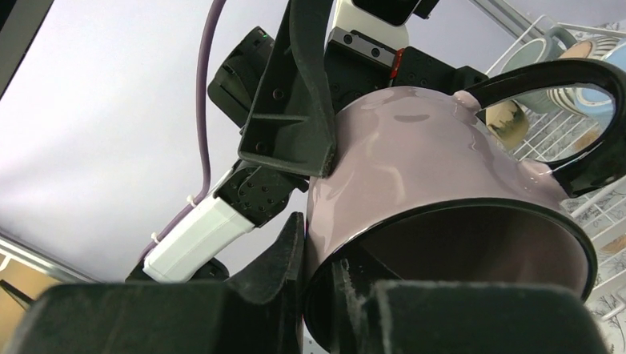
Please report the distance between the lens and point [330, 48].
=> About 0.22 m
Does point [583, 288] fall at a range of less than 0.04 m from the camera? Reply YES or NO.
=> NO
